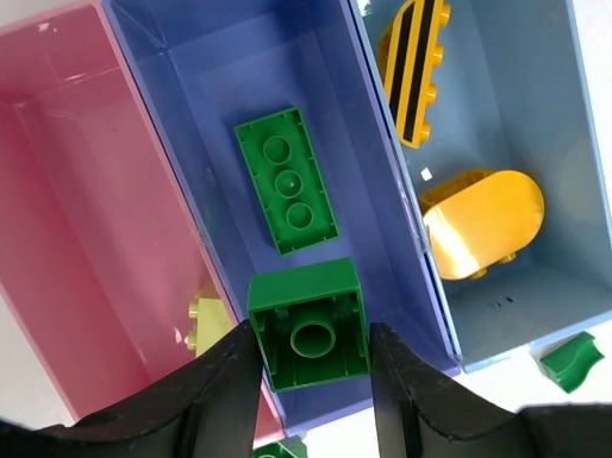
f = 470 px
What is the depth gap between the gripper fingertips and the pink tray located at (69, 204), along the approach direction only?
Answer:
Around 3.4 inches
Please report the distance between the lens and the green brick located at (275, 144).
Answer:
Around 8.5 inches
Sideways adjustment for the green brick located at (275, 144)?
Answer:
Left by 0.8 inches
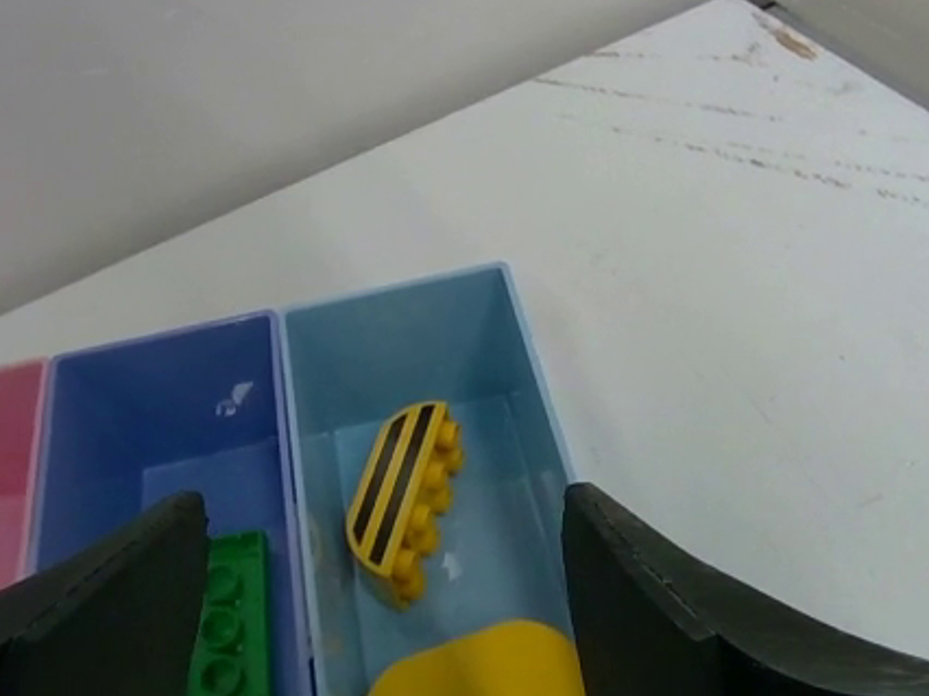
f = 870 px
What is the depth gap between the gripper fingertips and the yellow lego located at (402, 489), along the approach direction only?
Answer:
Around 2.7 inches
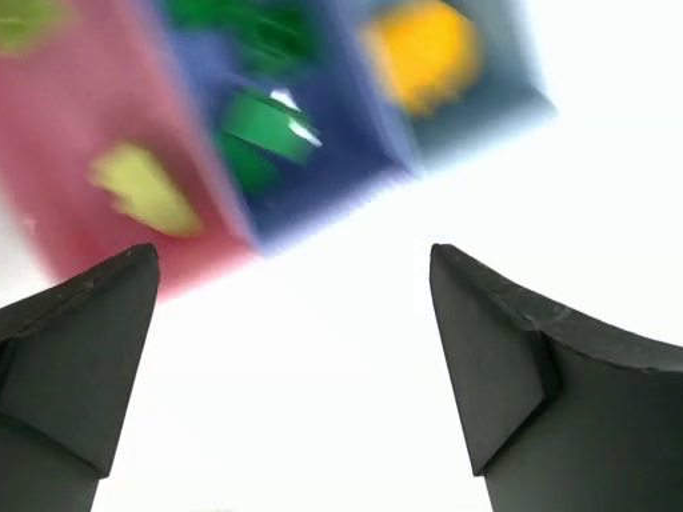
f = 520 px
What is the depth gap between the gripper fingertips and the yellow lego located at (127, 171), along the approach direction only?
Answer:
Around 2.9 inches
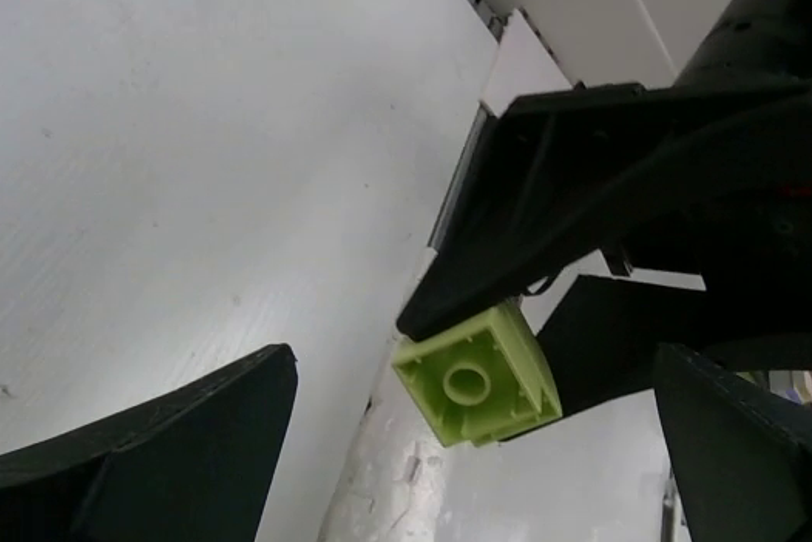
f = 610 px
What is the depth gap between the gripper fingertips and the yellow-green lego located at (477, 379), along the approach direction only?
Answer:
Around 0.3 inches
